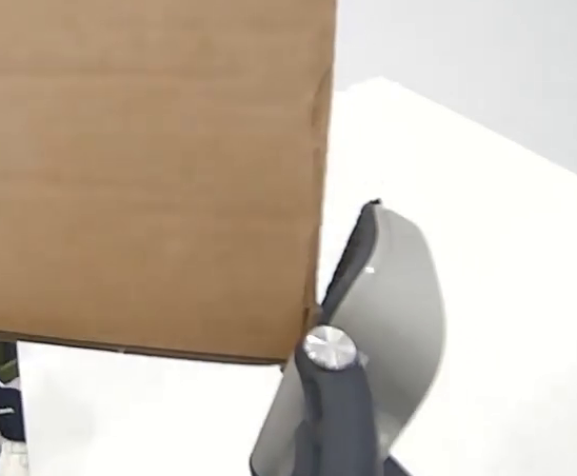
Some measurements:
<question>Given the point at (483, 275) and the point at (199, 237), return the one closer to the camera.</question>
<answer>point at (199, 237)</answer>
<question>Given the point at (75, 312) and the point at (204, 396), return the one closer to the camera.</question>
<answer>point at (75, 312)</answer>
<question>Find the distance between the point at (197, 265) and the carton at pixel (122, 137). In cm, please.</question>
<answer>2.7</answer>
